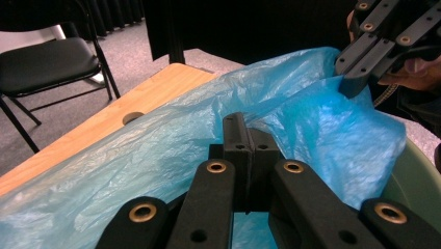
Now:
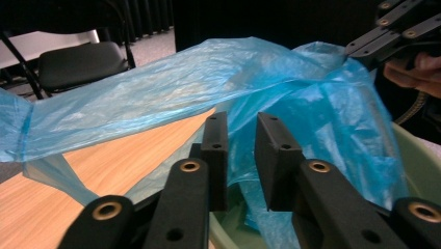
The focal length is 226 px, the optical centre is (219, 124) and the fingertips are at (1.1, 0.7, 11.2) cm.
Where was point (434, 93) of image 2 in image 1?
[409, 86]
